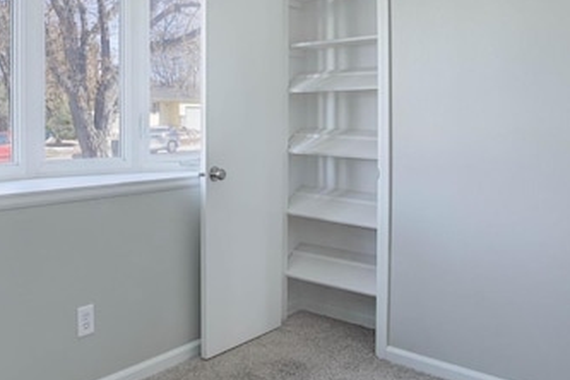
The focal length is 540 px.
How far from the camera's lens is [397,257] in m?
2.76

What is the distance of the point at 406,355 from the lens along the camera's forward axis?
2782 millimetres

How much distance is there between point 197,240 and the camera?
2.74 m

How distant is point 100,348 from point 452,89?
6.25 feet

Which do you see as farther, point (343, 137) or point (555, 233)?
point (343, 137)

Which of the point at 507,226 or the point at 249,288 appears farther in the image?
the point at 249,288

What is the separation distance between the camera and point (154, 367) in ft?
8.33

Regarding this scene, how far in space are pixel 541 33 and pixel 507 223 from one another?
0.79 meters

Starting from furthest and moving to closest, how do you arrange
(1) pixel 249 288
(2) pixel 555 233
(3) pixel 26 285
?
(1) pixel 249 288 > (2) pixel 555 233 > (3) pixel 26 285

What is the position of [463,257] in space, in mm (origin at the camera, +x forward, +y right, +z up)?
(2583, 767, -283)

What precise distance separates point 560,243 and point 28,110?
7.52 ft

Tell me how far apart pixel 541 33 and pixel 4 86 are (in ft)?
7.43

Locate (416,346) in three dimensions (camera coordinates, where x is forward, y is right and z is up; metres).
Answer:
(2.76, 0.59, -0.71)

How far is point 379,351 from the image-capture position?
2850 millimetres

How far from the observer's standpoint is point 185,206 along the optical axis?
264 cm

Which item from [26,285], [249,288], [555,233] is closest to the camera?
[26,285]

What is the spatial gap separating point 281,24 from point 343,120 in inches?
26.3

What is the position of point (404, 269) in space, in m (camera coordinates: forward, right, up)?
(2.74, 0.55, -0.36)

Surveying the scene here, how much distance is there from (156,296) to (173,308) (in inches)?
5.2

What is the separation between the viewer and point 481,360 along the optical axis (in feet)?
8.50

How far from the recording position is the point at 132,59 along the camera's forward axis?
2.72m

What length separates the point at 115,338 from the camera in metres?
2.36

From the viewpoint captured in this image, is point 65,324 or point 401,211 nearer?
point 65,324
